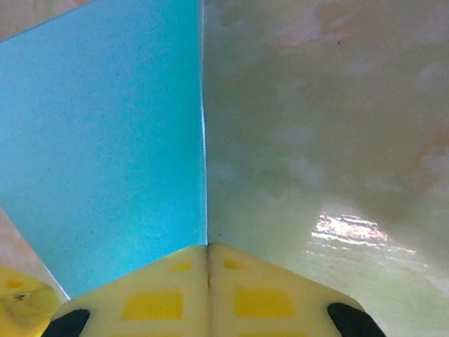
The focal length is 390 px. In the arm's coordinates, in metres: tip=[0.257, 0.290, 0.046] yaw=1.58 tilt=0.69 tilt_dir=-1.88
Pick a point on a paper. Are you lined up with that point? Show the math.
Paper: pixel (74, 116)
Where the gripper would land, going straight down: (273, 209)
Error right in the picture: about -0.048 m
Error up in the picture: about 0.030 m
Picture right, in the arm's axes = (cos(yaw), sin(yaw)) = (cos(1.58), sin(1.58)) = (-0.009, 1.000)
Picture up, in the arm's axes = (-sin(yaw), cos(yaw)) = (-1.000, -0.009)
Move = error right * picture right + error up * picture up = -0.048 * (-0.009, 1.000) + 0.030 * (-1.000, -0.009) = (-0.030, -0.048) m
Target = tip + move = (0.257, 0.290) + (-0.030, -0.048) = (0.227, 0.242) m
Length of the move = sqrt((-0.030)^2 + (-0.048)^2) = 0.057 m
Lined up (within 0.02 m)? 0.057 >= 0.02, so no
